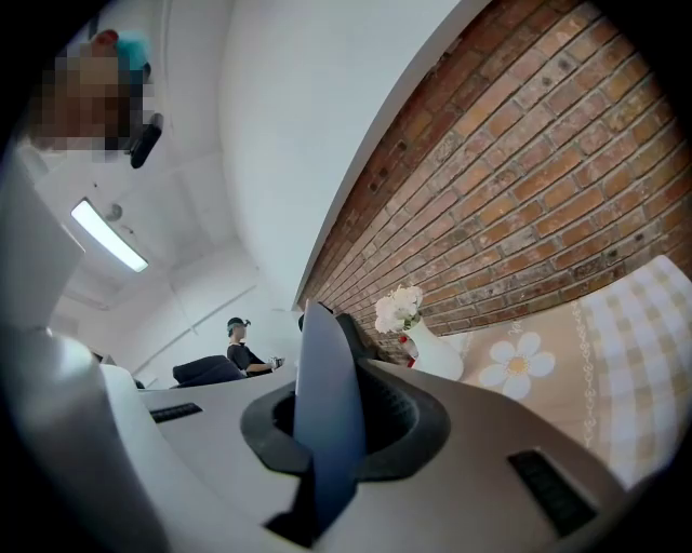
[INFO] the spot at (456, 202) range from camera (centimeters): 44.4
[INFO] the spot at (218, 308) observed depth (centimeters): 233.8
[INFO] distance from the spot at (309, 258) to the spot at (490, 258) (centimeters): 98.0
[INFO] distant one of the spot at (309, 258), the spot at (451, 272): spot at (309, 258)
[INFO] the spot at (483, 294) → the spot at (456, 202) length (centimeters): 36.0
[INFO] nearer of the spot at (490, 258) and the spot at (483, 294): spot at (490, 258)
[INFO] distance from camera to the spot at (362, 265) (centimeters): 94.6
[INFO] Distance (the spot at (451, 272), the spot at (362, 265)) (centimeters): 48.9
